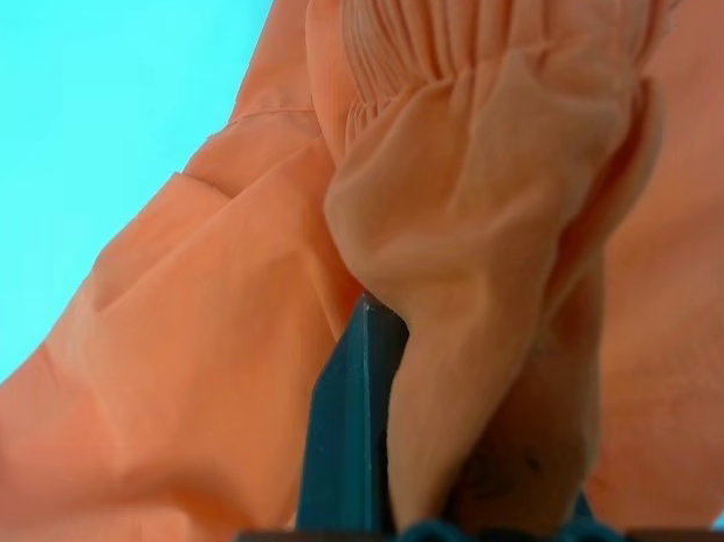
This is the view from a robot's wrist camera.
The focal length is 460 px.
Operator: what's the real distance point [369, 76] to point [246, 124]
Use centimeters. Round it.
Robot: 6 cm
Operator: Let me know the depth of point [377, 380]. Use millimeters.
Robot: 65 mm
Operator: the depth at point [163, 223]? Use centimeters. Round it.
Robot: 12 cm
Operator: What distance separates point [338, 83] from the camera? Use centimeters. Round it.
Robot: 10 cm
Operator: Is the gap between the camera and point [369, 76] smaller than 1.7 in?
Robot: no
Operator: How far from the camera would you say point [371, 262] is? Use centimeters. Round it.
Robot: 7 cm
